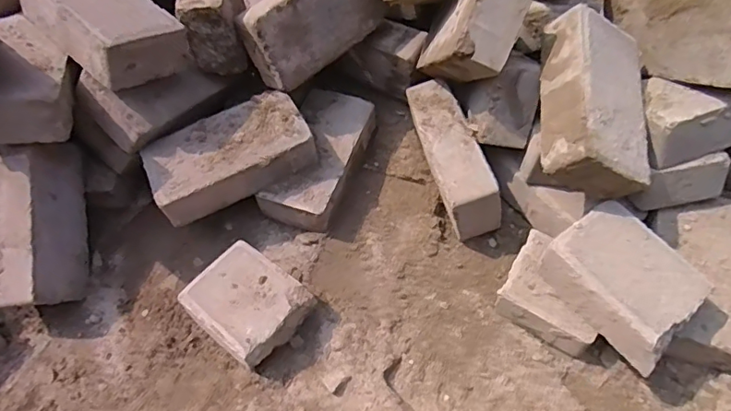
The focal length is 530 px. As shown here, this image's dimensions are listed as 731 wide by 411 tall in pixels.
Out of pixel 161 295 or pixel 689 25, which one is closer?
pixel 689 25

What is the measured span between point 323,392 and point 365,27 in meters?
0.483

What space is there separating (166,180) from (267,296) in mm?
195

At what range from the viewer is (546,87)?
0.609 meters

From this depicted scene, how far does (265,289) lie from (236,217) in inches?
6.08

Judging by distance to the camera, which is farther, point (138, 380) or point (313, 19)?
point (313, 19)

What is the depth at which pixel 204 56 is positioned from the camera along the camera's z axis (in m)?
0.686

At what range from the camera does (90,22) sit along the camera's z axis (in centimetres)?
58.7

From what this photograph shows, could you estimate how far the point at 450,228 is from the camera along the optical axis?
28.61 inches

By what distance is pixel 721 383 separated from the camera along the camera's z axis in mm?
601

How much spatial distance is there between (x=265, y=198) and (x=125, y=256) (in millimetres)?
205

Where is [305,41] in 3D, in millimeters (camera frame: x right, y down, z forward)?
(-78, -216, 694)

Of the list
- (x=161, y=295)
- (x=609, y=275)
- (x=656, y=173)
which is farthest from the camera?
(x=161, y=295)

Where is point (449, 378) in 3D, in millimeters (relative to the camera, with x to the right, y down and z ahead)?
(98, 202, 614)

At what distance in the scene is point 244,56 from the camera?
0.691 meters

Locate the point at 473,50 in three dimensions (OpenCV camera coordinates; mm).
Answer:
(121, -173, 586)

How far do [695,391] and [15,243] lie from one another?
31.43 inches

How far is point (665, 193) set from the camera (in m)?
0.637

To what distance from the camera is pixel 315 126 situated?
0.756m

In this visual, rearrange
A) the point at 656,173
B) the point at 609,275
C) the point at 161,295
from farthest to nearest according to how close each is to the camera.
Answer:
the point at 161,295 > the point at 656,173 > the point at 609,275

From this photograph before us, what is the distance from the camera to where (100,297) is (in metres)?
0.680

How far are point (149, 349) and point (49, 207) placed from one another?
21.2 centimetres

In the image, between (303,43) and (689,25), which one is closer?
(689,25)
